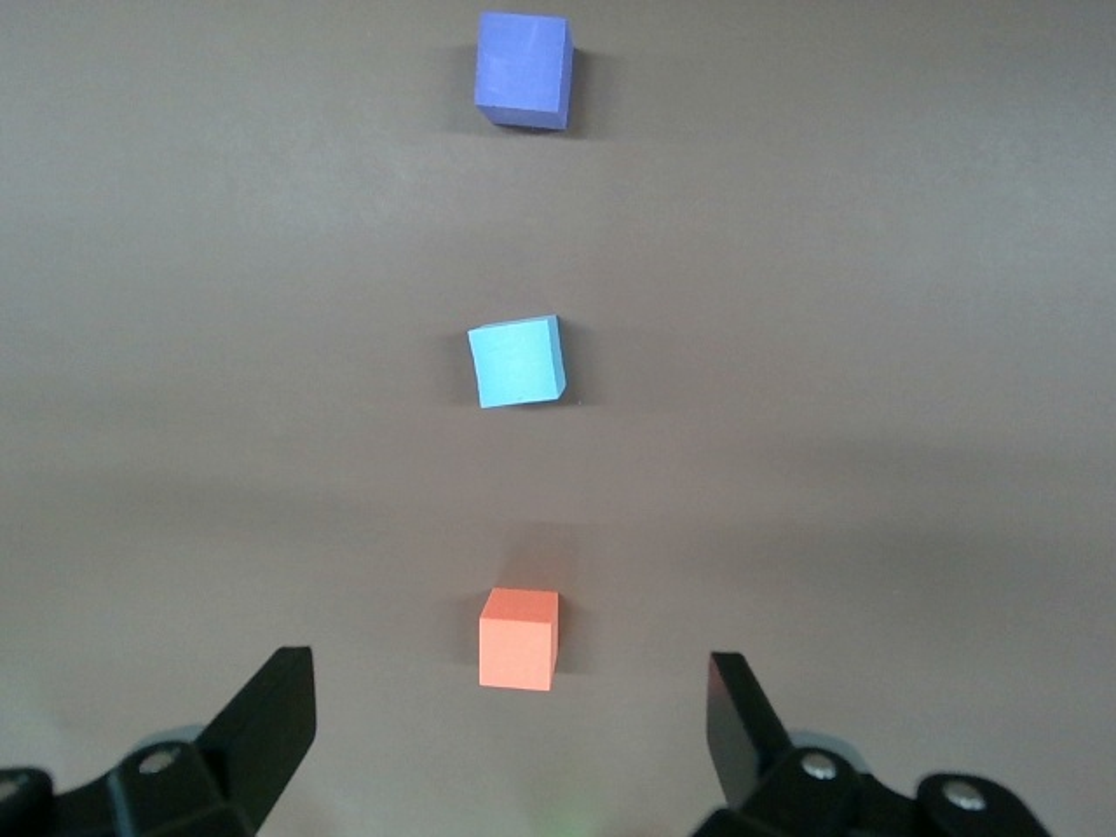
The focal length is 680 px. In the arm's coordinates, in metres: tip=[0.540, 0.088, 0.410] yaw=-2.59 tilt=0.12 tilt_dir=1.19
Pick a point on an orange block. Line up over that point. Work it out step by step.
Orange block: at (517, 618)
Where the gripper would land: (593, 399)
Error right in the image ≈ -0.063 m
Error up in the image ≈ -0.179 m
Image right, in the arm's axes = (cos(yaw), sin(yaw)) = (cos(-2.59), sin(-2.59)) = (-0.852, -0.524)
Image up, in the arm's axes = (-sin(yaw), cos(yaw)) = (0.524, -0.852)
Move = error right × image right + error up × image up = -0.063 × (-0.852, -0.524) + (-0.179) × (0.524, -0.852) = (-0.040, 0.186) m
Target = tip + move = (0.540, 0.088) + (-0.040, 0.186) = (0.500, 0.274) m
Length of the move = √((-0.040)² + 0.186²) = 0.190 m
Lined up to begin with (within 0.02 m)? 0.190 ≥ 0.02, so no
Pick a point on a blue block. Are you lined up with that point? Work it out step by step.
Blue block: at (517, 356)
Where the gripper would land: (593, 399)
Error right in the image ≈ -0.054 m
Error up in the image ≈ 0.042 m
Image right, in the arm's axes = (cos(yaw), sin(yaw)) = (cos(-2.59), sin(-2.59)) = (-0.852, -0.524)
Image up, in the arm's axes = (-sin(yaw), cos(yaw)) = (0.524, -0.852)
Move = error right × image right + error up × image up = -0.054 × (-0.852, -0.524) + 0.042 × (0.524, -0.852) = (0.068, -0.007) m
Target = tip + move = (0.540, 0.088) + (0.068, -0.007) = (0.608, 0.081) m
Length of the move = √(0.068² + (-0.007)²) = 0.068 m
Lined up (within 0.02 m)? 0.068 ≥ 0.02, so no
